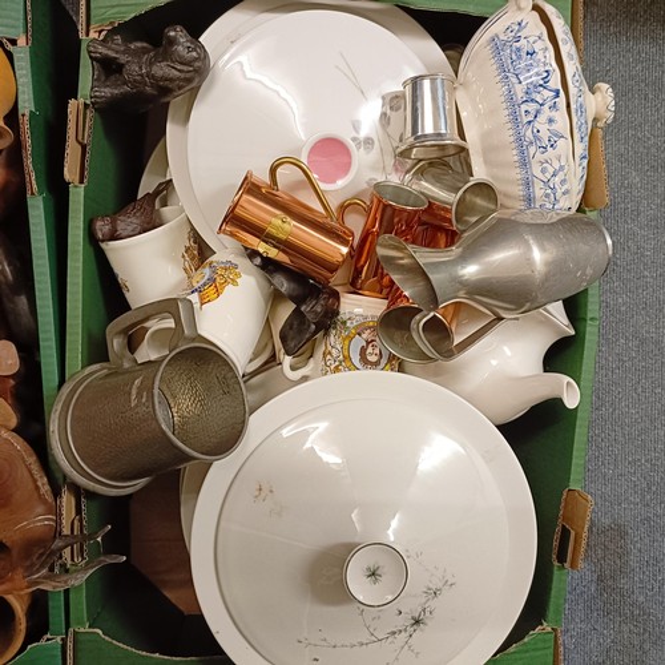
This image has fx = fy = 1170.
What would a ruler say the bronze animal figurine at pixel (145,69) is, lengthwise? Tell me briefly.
9.5 centimetres end to end.
